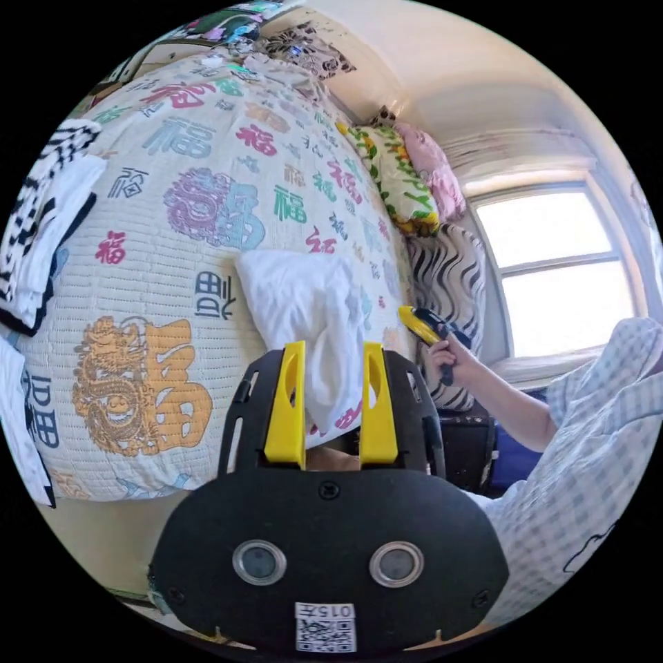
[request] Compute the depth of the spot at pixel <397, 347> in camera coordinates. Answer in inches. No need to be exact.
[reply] Approx. 29 in.
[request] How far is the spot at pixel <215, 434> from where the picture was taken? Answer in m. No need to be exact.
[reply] Approx. 0.23 m.
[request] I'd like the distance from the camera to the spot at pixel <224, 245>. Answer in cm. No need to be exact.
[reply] Approx. 27 cm.
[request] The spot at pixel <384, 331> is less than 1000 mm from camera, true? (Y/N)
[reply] Y.
